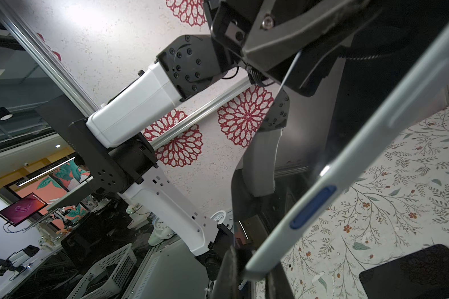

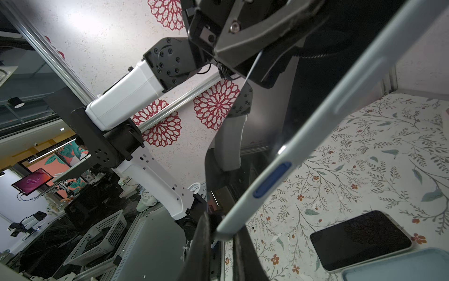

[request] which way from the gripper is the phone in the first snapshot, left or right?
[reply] right
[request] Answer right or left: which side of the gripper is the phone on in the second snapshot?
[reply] right
